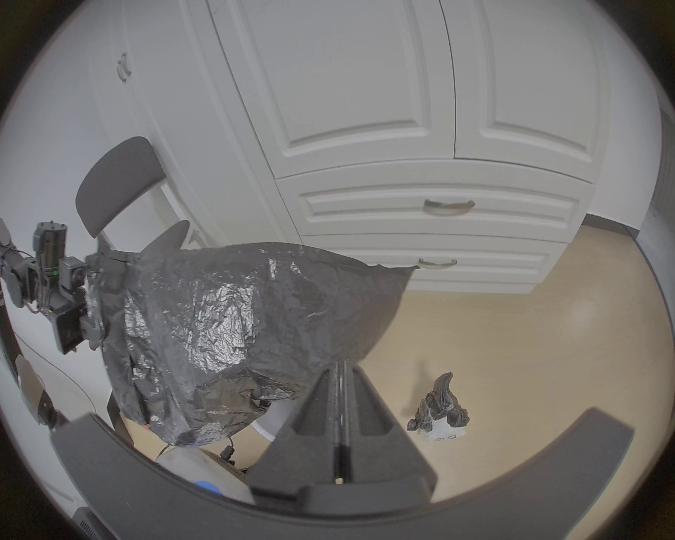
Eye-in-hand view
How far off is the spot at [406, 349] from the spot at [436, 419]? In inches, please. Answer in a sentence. They're about 9.2 in apart.
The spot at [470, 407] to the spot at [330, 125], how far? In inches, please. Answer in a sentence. That's roughly 28.6 in.
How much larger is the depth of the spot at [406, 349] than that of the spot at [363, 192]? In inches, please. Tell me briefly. Around 4.4 in deeper.
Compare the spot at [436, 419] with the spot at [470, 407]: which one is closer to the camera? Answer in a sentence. That's the spot at [436, 419].
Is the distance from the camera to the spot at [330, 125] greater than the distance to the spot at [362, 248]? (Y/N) N
